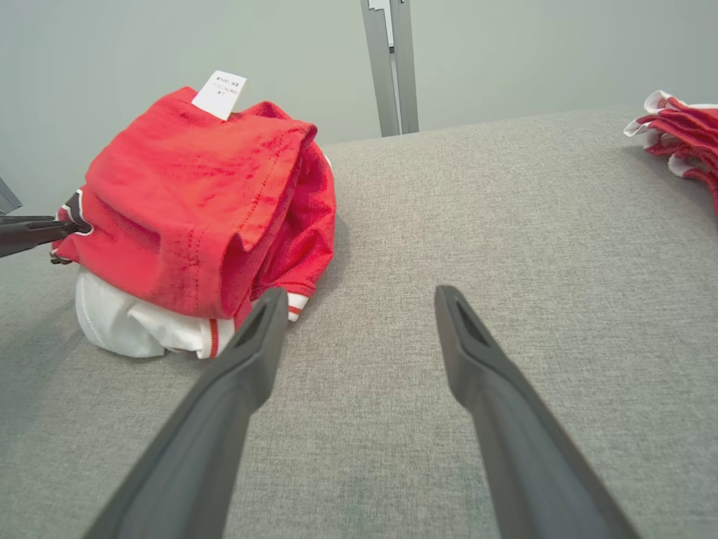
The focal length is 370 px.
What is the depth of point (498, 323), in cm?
19.5
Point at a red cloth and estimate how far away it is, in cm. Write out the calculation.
Pixel: (206, 193)
Opposite edges: (100, 154), (331, 256)
Span in pixels = √((331 - 100)² + (256 - 154)²) = 253 px
Actual span ≈ 15.9 cm
Distance = focal length × actual span / span in pixels = 370 × 15.9 / 253 = 23.3 cm
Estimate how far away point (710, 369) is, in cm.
15.8
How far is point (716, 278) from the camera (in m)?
0.189
